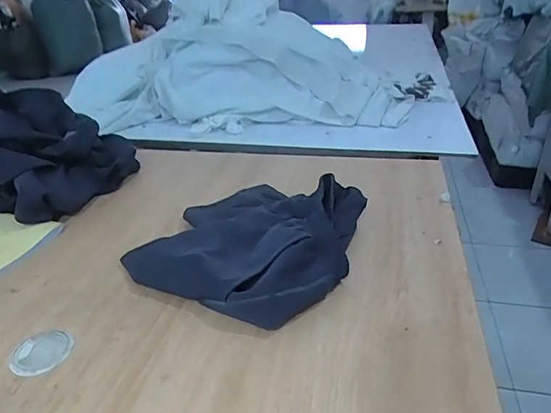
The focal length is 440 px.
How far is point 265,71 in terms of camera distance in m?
1.18

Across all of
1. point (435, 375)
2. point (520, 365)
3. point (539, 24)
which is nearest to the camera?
point (435, 375)

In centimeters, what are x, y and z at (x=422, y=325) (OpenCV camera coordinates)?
(17.1, 13.9, 51.8)

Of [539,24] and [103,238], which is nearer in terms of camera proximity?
[103,238]

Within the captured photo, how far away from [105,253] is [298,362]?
0.37 meters

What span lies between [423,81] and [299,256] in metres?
0.98

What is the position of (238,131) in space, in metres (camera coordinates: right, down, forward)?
(-0.095, -0.195, 1.155)

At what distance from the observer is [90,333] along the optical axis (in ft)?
1.77

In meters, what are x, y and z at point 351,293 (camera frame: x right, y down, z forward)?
(0.098, 0.113, 0.575)

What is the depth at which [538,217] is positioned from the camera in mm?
2100

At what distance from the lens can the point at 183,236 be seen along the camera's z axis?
62.8 cm

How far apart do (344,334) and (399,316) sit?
72 mm

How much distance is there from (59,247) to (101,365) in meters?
0.28

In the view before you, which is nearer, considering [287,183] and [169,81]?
[287,183]

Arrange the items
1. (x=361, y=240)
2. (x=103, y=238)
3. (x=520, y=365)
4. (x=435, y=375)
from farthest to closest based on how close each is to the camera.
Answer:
1. (x=520, y=365)
2. (x=103, y=238)
3. (x=361, y=240)
4. (x=435, y=375)

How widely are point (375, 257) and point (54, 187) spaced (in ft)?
1.76

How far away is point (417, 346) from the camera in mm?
494

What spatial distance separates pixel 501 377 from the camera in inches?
52.73

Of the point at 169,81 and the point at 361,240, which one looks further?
the point at 169,81

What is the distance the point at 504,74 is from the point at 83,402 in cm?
273.0

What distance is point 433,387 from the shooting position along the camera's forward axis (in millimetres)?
450

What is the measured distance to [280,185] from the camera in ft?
3.36

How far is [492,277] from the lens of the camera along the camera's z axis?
1.75m
